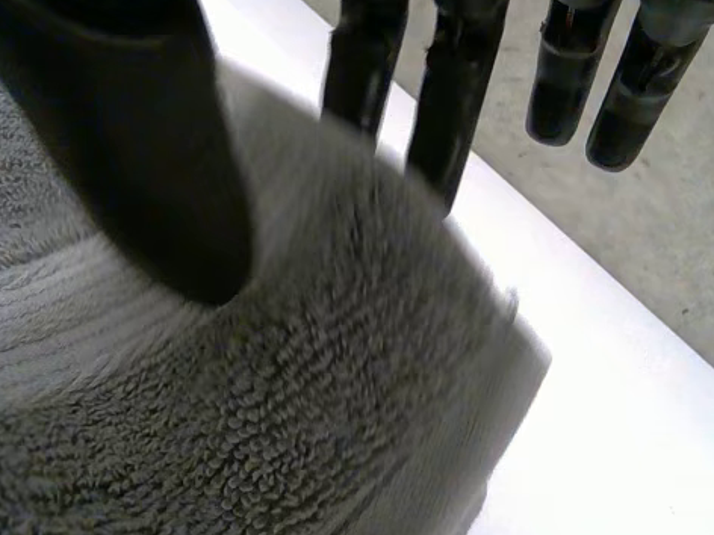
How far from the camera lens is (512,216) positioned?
475 mm

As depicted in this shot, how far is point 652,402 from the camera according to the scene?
0.380 meters

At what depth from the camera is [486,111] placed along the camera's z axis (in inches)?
21.09

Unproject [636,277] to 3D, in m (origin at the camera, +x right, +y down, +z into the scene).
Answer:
(0.233, 0.008, 0.489)

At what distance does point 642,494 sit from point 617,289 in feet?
0.679

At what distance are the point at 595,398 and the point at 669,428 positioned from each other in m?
0.064

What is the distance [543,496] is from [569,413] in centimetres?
6.8

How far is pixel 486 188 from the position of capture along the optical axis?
0.494 metres

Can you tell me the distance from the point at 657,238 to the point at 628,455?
21.6 cm

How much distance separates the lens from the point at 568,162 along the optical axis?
50.5 cm

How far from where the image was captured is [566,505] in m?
0.279

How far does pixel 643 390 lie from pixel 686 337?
121 mm

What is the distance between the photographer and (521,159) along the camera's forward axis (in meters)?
0.527

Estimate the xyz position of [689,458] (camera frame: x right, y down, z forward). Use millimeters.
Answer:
(207, 119, 357)

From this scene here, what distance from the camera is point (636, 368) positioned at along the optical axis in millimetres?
401

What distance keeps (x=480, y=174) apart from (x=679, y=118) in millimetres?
159

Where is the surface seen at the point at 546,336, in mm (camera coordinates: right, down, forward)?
(121, 44, 372)

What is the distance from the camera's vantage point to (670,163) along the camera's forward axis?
1.520 ft
